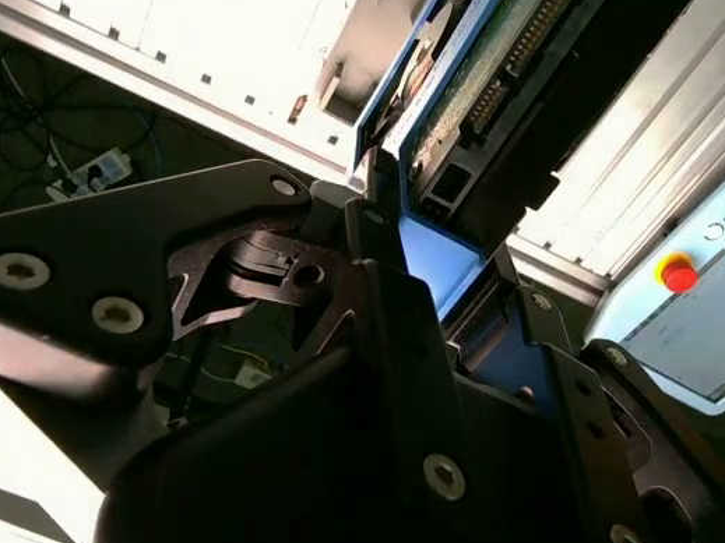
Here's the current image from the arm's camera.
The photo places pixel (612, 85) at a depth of 117 mm.
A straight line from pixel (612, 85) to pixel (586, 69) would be 7 mm long.
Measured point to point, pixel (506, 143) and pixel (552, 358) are 53 mm apart.
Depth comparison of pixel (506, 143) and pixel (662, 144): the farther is pixel (662, 144).
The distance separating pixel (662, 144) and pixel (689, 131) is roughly 24 mm.
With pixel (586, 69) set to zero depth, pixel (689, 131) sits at 361 mm.
